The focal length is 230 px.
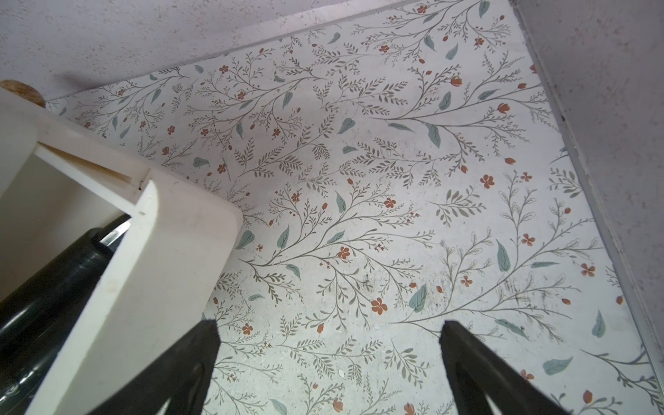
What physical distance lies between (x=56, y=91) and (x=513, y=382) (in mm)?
891

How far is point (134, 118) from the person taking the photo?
462mm

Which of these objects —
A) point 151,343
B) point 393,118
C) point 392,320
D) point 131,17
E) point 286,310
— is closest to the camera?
point 151,343

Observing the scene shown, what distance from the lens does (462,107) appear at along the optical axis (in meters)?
0.34

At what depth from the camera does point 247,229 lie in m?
0.35

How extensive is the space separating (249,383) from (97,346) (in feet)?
0.78

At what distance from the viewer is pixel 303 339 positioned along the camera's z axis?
301 mm

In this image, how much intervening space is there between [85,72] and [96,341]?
2.204 feet

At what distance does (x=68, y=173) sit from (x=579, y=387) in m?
0.47

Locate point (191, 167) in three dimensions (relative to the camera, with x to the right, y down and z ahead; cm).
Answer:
(-23.9, -5.7, 40.3)

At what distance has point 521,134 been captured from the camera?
311 mm

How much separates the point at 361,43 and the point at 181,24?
34.8cm

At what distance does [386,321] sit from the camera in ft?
0.94

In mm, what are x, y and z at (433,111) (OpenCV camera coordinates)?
(155, -126, 344)

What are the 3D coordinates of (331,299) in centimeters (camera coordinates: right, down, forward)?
(0.3, 11.9, 30.6)

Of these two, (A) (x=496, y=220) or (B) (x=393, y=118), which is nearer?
(A) (x=496, y=220)

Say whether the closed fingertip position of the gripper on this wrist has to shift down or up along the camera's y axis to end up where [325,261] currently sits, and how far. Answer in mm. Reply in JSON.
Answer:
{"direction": "down", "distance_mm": 24}

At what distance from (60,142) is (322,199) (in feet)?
0.84

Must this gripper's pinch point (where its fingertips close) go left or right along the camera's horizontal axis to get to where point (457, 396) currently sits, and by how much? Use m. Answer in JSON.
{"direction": "right", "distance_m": 0.046}

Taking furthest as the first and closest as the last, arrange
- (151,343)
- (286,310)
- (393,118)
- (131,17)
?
1. (131,17)
2. (393,118)
3. (286,310)
4. (151,343)

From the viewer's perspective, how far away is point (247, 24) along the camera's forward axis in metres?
0.45

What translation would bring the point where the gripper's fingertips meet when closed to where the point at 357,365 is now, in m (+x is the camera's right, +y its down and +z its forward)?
(0.033, 0.134, 0.187)

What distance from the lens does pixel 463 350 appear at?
0.08m

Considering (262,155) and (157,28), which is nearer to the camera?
(262,155)

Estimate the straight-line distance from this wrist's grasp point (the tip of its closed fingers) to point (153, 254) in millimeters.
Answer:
103

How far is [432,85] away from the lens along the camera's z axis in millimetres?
354

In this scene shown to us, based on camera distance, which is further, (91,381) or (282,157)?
(282,157)
